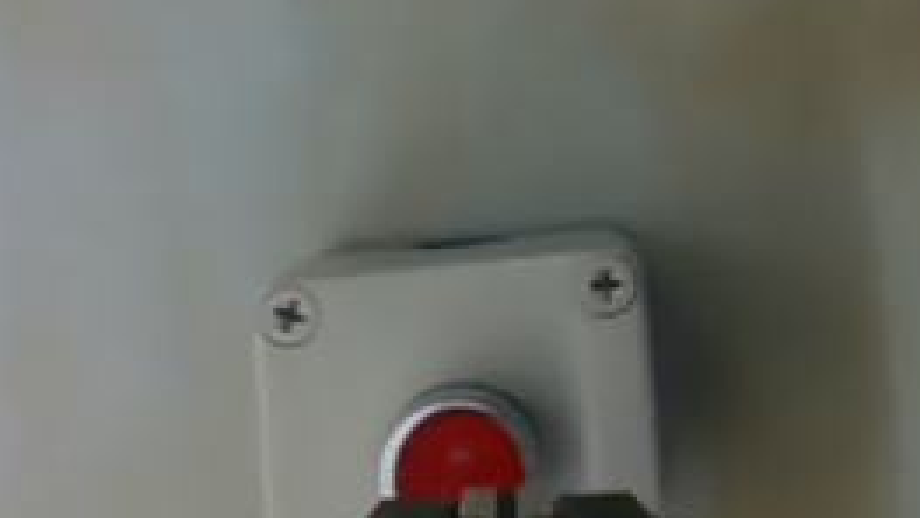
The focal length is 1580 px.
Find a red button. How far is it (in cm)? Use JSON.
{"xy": [460, 449], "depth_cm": 27.8}
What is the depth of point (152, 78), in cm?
37.6
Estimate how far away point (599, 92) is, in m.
0.375
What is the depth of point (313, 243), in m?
0.375
